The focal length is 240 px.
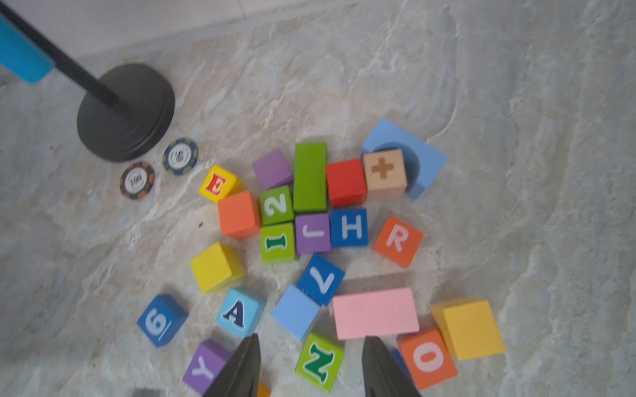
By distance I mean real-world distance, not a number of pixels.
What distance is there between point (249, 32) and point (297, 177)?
0.199 metres

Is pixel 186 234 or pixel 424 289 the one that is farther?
pixel 186 234

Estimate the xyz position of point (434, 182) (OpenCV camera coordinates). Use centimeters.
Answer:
(10.4, -1.3, 21.7)

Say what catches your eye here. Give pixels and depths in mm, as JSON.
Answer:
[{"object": "piled letter blocks", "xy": [312, 231], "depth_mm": 202}]

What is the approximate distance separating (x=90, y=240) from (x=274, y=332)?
8.91 inches

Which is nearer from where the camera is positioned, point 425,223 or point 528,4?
point 425,223

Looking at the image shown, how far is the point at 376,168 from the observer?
0.639 ft

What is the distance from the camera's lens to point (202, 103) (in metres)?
0.279

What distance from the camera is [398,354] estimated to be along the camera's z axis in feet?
0.595

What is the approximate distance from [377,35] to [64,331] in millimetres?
435

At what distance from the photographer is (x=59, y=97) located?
0.315 meters

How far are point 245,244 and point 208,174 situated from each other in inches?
2.87

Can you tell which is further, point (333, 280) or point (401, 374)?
point (333, 280)

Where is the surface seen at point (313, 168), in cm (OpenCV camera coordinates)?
(-0.5, -2.5, 21.8)

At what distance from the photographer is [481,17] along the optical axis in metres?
0.259

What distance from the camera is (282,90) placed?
0.268m

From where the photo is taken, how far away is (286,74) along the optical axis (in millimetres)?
273

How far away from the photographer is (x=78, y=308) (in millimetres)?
229
